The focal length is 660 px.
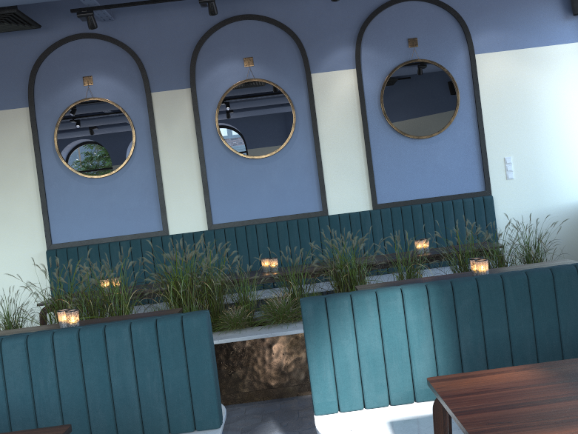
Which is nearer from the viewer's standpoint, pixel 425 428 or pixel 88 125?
pixel 425 428

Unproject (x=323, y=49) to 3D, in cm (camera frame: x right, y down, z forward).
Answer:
(37, -179, 701)

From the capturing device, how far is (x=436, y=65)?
6999 millimetres

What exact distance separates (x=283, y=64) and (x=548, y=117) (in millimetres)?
2926

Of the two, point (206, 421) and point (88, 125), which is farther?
point (88, 125)

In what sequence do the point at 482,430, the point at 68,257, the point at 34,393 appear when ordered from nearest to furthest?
the point at 482,430
the point at 34,393
the point at 68,257

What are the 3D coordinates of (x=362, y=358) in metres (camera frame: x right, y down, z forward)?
(0.31, 0.60, 2.81)

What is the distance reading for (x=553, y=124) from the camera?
704cm

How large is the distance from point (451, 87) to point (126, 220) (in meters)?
3.76

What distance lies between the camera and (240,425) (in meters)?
4.19

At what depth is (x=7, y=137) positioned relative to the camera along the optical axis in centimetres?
703

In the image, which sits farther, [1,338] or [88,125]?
[88,125]

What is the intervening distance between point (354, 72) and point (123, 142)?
258 cm

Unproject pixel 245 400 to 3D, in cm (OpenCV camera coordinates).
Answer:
(-31, 129, 464)

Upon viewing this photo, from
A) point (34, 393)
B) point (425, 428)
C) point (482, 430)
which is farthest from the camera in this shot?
point (34, 393)

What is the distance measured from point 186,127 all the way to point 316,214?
1674 millimetres

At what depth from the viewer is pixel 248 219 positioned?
7.06 m

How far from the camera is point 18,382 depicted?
2812 millimetres

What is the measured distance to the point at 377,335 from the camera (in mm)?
2812

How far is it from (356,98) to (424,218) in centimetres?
149

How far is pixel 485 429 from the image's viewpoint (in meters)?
1.66

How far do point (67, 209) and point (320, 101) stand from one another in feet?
9.64

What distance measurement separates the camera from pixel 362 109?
7004 mm
